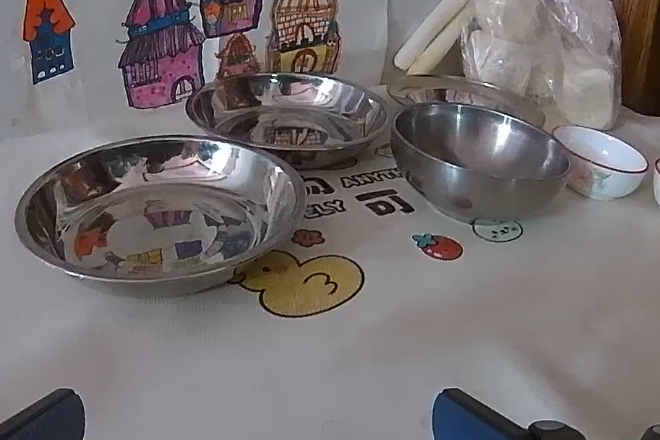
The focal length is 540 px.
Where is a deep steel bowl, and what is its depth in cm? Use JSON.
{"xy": [150, 217], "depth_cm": 31.7}
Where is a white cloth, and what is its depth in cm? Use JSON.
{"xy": [234, 420], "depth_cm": 21.0}
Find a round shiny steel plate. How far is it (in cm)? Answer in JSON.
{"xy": [310, 119], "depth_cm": 43.4}
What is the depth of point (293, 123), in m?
0.428
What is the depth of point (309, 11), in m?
0.485
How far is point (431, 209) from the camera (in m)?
0.349
